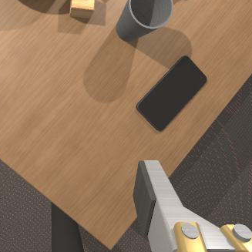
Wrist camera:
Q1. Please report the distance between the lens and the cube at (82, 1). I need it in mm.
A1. That's 383 millimeters.

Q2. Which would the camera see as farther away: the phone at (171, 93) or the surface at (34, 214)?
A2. The surface at (34, 214) is further.

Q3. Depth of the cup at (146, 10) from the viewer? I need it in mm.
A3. Close to 416 millimeters.

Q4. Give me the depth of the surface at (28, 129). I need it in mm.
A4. It's roughly 408 millimeters from the lens.

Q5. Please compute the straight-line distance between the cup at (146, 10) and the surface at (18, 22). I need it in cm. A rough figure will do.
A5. approx 23 centimeters

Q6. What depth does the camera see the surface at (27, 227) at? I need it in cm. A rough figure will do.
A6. I'd say 104 centimeters.

